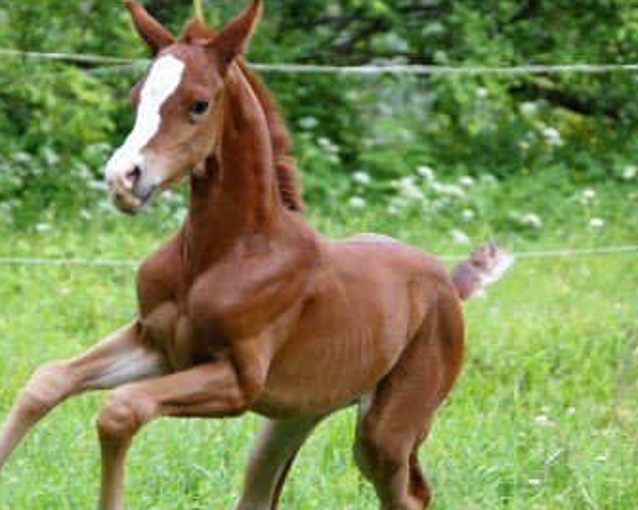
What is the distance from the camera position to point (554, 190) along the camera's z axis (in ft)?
83.9

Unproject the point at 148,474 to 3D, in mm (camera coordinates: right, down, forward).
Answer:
(-694, 892, 13467)

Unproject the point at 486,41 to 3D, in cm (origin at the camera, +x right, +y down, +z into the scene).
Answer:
(129, -165, 2572)

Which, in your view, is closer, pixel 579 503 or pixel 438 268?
pixel 438 268

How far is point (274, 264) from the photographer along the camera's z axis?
959cm

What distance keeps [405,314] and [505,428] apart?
15.7ft

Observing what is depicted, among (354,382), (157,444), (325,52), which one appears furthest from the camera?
(325,52)

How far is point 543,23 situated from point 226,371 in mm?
17604

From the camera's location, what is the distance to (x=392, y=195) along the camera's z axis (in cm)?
2512

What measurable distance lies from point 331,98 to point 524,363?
341 inches

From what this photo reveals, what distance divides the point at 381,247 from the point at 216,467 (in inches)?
123

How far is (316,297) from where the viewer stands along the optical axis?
32.6ft

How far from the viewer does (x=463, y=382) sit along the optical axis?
56.3ft

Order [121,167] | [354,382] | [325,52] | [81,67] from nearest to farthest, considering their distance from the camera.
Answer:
[121,167], [354,382], [81,67], [325,52]

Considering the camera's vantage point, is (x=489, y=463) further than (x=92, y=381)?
Yes

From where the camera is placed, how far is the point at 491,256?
12138 mm

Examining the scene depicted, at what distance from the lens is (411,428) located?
10.9 m

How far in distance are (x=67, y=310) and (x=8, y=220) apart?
9.70ft

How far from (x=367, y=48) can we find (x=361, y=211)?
3.75m

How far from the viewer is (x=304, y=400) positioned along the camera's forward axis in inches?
392

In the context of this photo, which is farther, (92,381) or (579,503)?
(579,503)

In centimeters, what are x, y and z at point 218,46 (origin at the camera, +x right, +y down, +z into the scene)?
(-28, -58, 919)

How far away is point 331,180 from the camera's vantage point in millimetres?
24529
